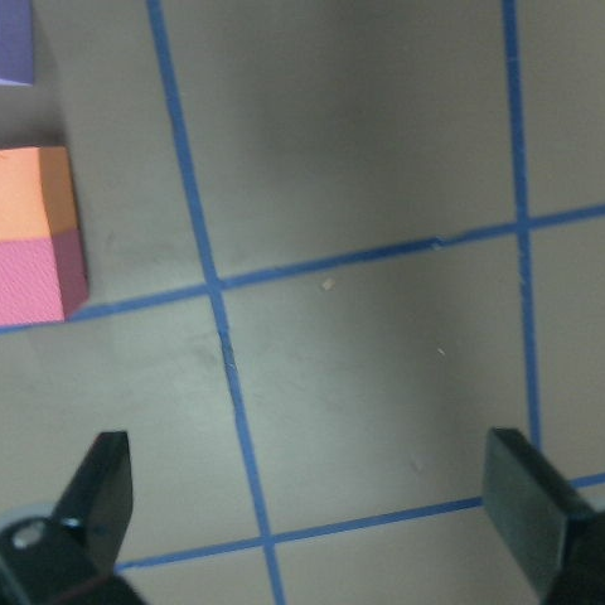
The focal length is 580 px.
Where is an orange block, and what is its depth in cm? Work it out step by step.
Pixel: (11, 194)
Edges: (5, 150), (13, 240)
Span in pixels = √((13 - 5)² + (240 - 150)²) = 90 px
Real span ≈ 5.8 cm
Depth = focal length × real span / span in pixels = 580 × 5.8 / 90 = 37.4 cm
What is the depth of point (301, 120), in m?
0.428
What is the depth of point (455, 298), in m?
0.462
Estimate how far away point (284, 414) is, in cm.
48.2
